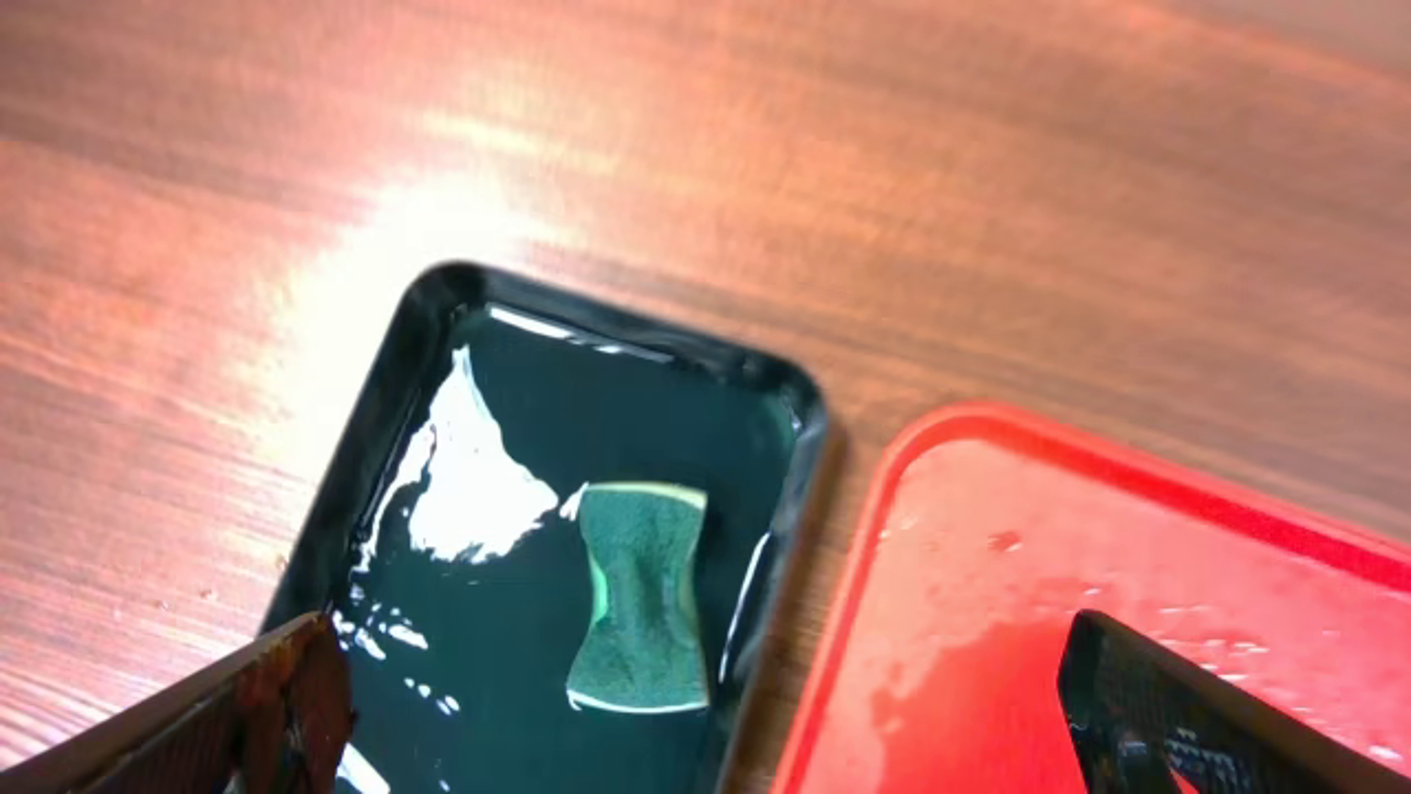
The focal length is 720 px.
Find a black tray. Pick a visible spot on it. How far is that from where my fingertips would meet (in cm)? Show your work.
Where the fingertips would meet: pixel (699, 652), depth: about 9.5 cm
Black tray: pixel (625, 398), depth: about 33.0 cm
Ahead = object depth - fingertip depth = 33.0 - 9.5 = 23.5 cm
Right of the fingertips: about -3.7 cm
Down from the fingertips: about -3.4 cm
Total distance = sqrt(ahead^2 + right^2 + down^2) = sqrt(23.5^2 + (-3.7)^2 + (-3.4)^2) = 24.0 cm
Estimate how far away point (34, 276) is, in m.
0.346
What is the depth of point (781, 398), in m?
0.328
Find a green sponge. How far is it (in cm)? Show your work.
Pixel: (640, 664)
Opposite edges: (637, 484), (637, 711)
Apparent size = 711 - 484 = 227 px
Real size: about 8.7 cm
Depth = focal length * real size / apparent size = 720 * 8.7 / 227 = 27.6 cm
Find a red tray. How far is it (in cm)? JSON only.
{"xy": [1030, 526], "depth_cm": 31.9}
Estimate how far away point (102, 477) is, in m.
0.324
